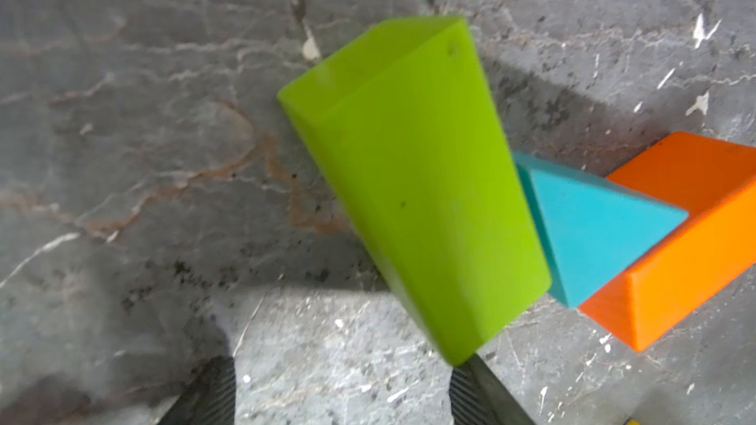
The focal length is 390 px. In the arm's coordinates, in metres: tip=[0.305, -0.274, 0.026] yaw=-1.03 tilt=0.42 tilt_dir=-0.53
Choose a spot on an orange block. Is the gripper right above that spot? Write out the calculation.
Orange block: pixel (723, 181)
Spot straight below the gripper: (327, 348)
Error right in the image ≈ 0.105 m
Error up in the image ≈ 0.042 m
Image right, in the arm's axes = (cos(yaw), sin(yaw)) = (cos(-1.03), sin(-1.03)) = (0.515, -0.857)
Image up, in the arm's axes = (-sin(yaw), cos(yaw)) = (0.857, 0.515)
Move = error right × image right + error up × image up = 0.105 × (0.515, -0.857) + 0.042 × (0.857, 0.515) = (0.090, -0.068) m
Target = tip + move = (0.305, -0.274) + (0.090, -0.068) = (0.395, -0.342) m
Distance to move = √(0.090² + (-0.068)²) = 0.113 m
Lined up (within 0.02 m)? 0.113 ≥ 0.02, so no
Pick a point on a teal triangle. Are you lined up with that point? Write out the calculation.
Teal triangle: pixel (600, 224)
Spot straight below the gripper: (327, 348)
Error right in the image ≈ 0.054 m
Error up in the image ≈ 0.039 m
Image right, in the arm's axes = (cos(yaw), sin(yaw)) = (cos(-1.03), sin(-1.03)) = (0.515, -0.857)
Image up, in the arm's axes = (-sin(yaw), cos(yaw)) = (0.857, 0.515)
Move = error right × image right + error up × image up = 0.054 × (0.515, -0.857) + 0.039 × (0.857, 0.515) = (0.061, -0.026) m
Target = tip + move = (0.305, -0.274) + (0.061, -0.026) = (0.366, -0.300) m
Distance to move = √(0.061² + (-0.026)²) = 0.066 m
Lined up (within 0.02 m)? 0.066 ≥ 0.02, so no
